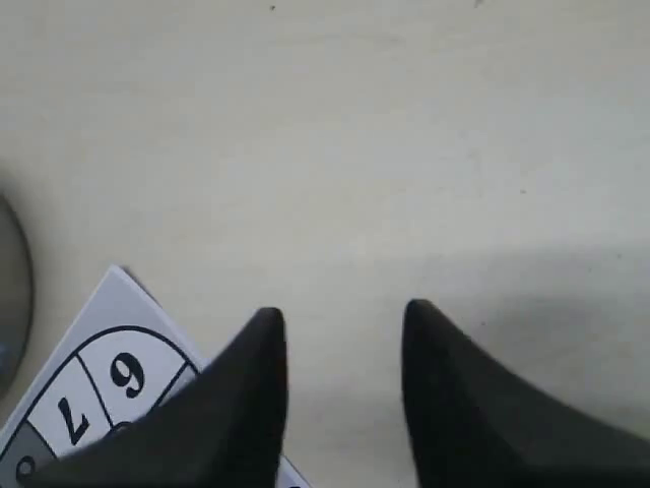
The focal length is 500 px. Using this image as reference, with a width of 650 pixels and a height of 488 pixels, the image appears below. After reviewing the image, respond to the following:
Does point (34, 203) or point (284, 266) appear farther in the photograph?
point (34, 203)

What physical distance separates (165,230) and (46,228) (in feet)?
0.287

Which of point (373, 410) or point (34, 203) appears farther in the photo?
point (34, 203)

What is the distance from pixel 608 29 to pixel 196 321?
21.7 cm

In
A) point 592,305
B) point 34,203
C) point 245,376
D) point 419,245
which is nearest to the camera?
point 245,376

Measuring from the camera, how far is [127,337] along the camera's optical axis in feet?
0.878

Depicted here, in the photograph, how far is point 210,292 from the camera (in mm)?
249

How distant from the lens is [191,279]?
0.254 meters

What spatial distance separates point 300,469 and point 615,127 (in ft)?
0.620

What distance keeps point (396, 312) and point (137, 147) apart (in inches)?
6.51

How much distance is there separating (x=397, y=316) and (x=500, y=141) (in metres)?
0.082

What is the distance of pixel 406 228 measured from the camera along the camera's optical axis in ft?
0.691

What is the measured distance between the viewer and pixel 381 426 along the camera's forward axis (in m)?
0.210

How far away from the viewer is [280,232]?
0.770 ft

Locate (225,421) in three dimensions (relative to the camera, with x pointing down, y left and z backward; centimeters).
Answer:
(3.2, 1.6, -8.3)

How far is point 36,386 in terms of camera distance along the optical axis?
29.1 cm

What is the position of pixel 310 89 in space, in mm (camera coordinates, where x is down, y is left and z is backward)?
(-62, 7, -233)

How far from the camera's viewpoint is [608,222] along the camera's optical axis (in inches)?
7.15

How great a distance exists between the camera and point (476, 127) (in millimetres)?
202

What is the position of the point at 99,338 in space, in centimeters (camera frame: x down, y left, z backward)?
(6.2, 12.3, -27.5)

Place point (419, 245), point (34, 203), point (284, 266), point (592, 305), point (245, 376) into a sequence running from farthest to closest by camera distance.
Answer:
point (34, 203) > point (284, 266) > point (419, 245) > point (592, 305) > point (245, 376)

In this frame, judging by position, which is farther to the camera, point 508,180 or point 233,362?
point 508,180

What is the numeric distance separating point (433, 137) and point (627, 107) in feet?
0.227
